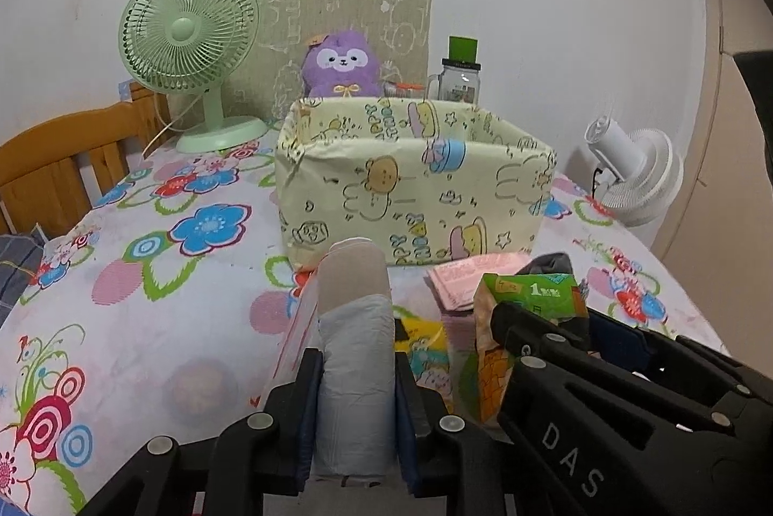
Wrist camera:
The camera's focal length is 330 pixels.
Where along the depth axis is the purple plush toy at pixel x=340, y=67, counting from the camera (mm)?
493 millimeters
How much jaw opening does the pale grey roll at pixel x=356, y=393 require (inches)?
0.9 inches
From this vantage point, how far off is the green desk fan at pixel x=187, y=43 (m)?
0.334 meters
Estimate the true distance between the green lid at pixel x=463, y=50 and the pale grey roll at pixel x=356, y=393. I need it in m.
0.589 meters
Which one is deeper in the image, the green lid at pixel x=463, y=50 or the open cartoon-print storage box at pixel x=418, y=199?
The green lid
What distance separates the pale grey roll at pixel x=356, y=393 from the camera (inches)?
3.7 inches
